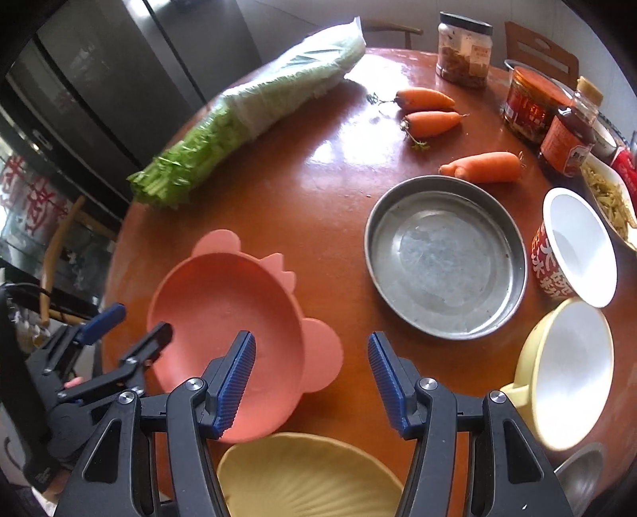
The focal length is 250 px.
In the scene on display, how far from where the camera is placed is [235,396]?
81mm

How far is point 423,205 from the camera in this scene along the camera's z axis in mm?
198

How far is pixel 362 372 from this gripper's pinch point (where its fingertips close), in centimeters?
6.0

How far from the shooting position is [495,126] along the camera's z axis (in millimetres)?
228

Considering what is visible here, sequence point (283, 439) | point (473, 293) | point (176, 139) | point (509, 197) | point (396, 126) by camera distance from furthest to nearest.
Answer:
1. point (176, 139)
2. point (396, 126)
3. point (509, 197)
4. point (473, 293)
5. point (283, 439)

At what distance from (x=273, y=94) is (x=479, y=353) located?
33.1 cm

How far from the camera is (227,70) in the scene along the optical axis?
2.274 ft

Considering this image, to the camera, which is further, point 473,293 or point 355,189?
point 355,189

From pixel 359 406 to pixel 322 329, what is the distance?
0.065 metres

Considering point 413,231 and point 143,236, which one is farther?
point 143,236

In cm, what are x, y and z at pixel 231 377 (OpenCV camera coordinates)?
(-3.1, 3.9, 8.1)

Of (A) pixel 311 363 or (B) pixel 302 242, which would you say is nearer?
(A) pixel 311 363

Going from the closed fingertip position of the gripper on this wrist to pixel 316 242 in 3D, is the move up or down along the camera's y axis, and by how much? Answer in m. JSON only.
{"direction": "up", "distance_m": 0.061}

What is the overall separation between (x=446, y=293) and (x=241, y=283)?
164mm

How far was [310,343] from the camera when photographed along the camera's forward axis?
152mm

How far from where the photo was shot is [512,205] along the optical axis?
18.4cm

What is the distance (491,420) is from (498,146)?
12.38 inches

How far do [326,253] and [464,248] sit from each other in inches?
4.72

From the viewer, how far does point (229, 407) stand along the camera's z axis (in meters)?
0.074

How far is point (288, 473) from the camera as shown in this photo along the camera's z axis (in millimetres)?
138

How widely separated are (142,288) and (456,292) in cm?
31.8

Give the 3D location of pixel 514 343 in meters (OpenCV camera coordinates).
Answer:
(0.160, 0.058, 0.142)

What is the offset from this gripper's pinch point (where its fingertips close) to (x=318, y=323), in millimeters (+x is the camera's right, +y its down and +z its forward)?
(1, -3, 27)

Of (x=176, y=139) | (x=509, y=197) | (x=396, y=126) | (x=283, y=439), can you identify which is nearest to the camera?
(x=283, y=439)

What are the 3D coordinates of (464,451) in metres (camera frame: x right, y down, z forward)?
(0.113, 0.135, 0.121)

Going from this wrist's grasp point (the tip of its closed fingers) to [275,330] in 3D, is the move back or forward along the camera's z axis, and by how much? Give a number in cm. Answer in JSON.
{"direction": "forward", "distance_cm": 5.4}

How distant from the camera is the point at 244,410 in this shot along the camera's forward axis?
6.35 inches
